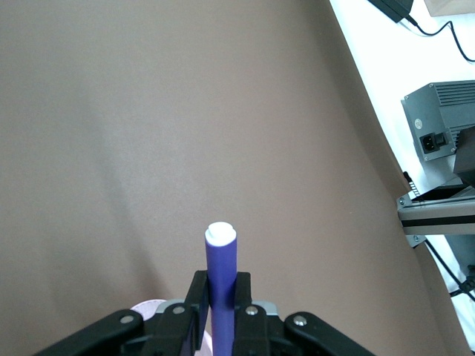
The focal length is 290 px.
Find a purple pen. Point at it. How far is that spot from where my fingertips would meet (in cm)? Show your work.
Where the fingertips would meet: pixel (221, 289), depth ≈ 16.4 cm
Purple pen: pixel (220, 235), depth ≈ 13.3 cm
Forward = object depth - fingertip depth = 13.3 - 16.4 = -3.1 cm
Right of the fingertips ≈ 0.1 cm
Down from the fingertips ≈ -3.7 cm
Straight-line distance = sqrt(forward^2 + right^2 + down^2) = sqrt((-3.1)^2 + 0.1^2 + (-3.7)^2) = 4.8 cm
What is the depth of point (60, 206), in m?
0.283
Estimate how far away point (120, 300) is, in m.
0.285
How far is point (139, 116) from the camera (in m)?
0.327
